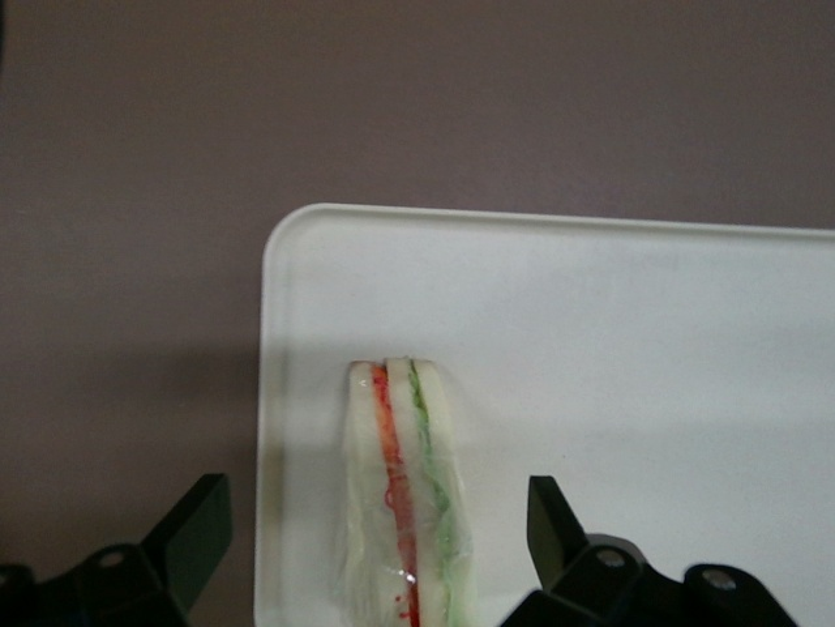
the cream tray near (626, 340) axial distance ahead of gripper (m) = 0.133
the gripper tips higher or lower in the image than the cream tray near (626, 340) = lower
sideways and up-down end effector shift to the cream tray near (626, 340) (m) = right: 0.132 and up: 0.019
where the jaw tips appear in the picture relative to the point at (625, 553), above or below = above
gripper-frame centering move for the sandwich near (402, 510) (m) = right: 0.004 and down: 0.050
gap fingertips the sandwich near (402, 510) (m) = 0.086
